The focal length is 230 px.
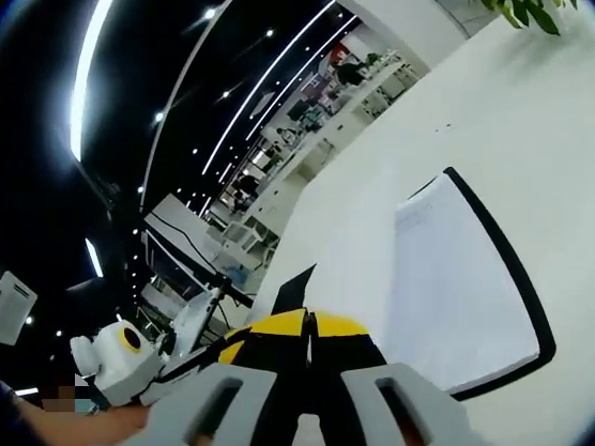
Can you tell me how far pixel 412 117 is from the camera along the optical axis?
571 millimetres

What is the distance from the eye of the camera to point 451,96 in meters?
0.426

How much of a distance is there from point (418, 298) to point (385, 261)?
0.095 metres

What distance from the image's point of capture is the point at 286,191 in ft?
8.947

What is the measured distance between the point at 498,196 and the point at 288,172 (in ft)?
8.744

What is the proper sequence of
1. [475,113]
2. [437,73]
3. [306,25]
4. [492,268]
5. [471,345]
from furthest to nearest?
[306,25], [437,73], [475,113], [492,268], [471,345]

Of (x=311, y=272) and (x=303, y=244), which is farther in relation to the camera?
(x=303, y=244)

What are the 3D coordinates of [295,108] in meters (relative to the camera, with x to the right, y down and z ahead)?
(-0.058, -2.993, 5.385)

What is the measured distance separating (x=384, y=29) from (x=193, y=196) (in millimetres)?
5416

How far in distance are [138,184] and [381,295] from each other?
168.80 inches

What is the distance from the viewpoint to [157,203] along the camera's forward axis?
4395 millimetres

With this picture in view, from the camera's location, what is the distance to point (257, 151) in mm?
5851

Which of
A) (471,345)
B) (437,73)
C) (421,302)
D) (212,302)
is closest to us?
(471,345)

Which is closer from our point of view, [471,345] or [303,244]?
[471,345]

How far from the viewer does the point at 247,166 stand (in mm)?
5813

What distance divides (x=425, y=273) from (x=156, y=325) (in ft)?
4.947

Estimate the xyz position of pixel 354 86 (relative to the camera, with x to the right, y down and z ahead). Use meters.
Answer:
(0.797, -1.926, 2.691)

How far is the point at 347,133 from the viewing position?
7.215ft

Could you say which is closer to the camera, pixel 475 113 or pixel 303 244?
pixel 475 113

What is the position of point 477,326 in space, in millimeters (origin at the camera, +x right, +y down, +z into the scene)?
(151, 90, 130)

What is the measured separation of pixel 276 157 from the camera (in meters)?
5.931

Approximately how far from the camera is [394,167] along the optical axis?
0.482 metres

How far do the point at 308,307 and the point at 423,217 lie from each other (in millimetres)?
258
